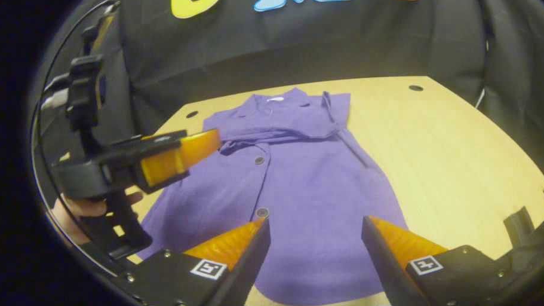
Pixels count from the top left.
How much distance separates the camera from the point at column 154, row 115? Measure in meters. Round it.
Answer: Its depth is about 0.93 meters.
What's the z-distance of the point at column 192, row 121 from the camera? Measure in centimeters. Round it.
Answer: Somewhere near 66 centimeters.
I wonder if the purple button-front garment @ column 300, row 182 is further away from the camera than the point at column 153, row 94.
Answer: No.
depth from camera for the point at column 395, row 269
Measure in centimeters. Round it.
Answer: About 6 centimeters from the camera.
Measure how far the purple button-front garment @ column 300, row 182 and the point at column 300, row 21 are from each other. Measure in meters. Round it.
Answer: About 0.59 meters.
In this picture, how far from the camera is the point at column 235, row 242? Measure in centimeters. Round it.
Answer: Depth: 12 centimeters.
